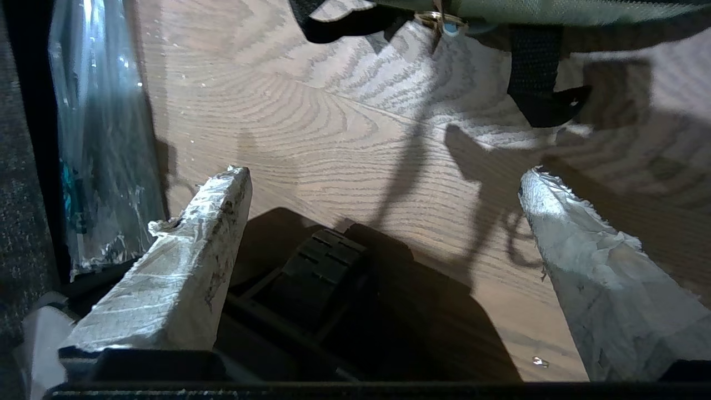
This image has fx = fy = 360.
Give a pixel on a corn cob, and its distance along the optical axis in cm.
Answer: This image doesn't seem to have a corn cob in it.
Where in the image can you see a strap?
Answer: 536,73
